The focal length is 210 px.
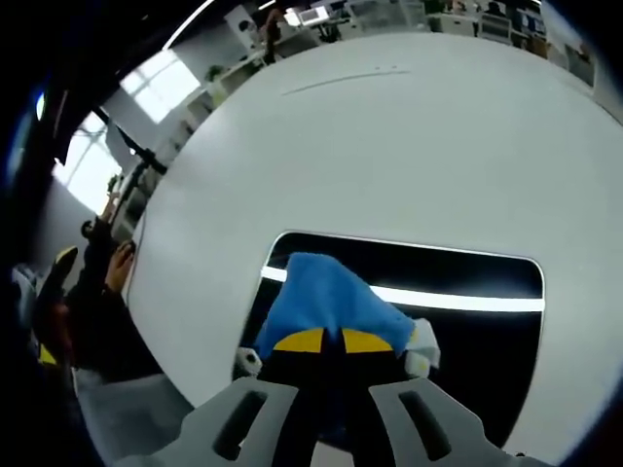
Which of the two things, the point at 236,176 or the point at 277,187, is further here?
the point at 236,176

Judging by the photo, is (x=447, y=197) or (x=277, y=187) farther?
(x=277, y=187)

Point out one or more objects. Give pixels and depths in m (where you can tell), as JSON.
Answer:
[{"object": "seated person", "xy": [78, 321]}, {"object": "blue cleaning cloth", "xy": [326, 297], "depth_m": 0.118}, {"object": "round white table", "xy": [389, 146], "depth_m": 0.195}, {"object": "dark rectangular mirror", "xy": [467, 331]}]

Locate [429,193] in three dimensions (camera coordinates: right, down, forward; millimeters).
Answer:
(92, -38, 156)

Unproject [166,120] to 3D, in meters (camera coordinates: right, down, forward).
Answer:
(-3.412, -2.594, 2.962)

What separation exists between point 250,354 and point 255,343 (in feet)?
0.043

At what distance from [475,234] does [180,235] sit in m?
0.388

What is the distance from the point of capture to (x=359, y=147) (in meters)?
0.211

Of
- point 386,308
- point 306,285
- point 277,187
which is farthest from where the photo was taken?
point 277,187

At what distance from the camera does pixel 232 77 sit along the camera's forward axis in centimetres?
263.2

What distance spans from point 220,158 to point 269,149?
0.465 ft

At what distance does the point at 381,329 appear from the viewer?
10.4cm

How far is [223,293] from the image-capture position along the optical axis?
0.631 feet

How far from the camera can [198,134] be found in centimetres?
57.3

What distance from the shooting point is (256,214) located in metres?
0.224

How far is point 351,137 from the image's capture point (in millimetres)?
223

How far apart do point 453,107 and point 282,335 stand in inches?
12.43

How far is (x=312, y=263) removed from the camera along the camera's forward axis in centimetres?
13.6
